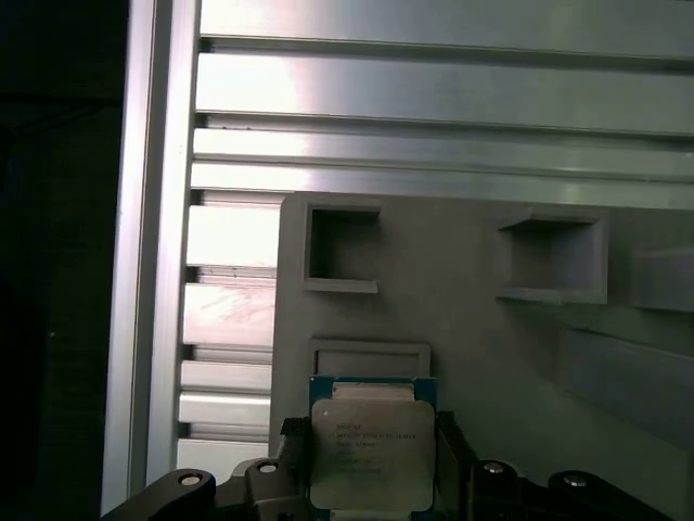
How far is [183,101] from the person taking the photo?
22.2cm

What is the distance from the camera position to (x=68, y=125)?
1069mm

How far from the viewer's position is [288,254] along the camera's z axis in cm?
21.4

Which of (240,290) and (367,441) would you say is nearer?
(367,441)

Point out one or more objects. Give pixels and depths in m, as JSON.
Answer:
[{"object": "cpu", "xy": [371, 452], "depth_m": 0.147}, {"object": "grey fixture", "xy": [477, 325], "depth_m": 0.212}]

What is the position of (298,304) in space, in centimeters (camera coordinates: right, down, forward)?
(-2.3, 1.9, 21.3)

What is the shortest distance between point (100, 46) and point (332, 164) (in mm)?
1142

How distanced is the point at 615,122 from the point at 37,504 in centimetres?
139.1

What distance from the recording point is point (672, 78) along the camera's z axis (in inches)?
8.72

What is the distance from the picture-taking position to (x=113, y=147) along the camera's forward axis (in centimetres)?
106.6

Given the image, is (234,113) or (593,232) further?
(234,113)

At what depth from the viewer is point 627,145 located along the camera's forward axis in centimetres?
22.2

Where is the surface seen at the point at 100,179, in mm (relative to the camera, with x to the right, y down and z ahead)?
(-611, -213, 1067)

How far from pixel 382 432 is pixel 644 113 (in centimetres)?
21.1

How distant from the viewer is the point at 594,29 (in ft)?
0.73

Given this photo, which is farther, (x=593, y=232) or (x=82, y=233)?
(x=82, y=233)

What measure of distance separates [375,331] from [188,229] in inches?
4.32

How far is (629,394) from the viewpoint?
16.2 cm
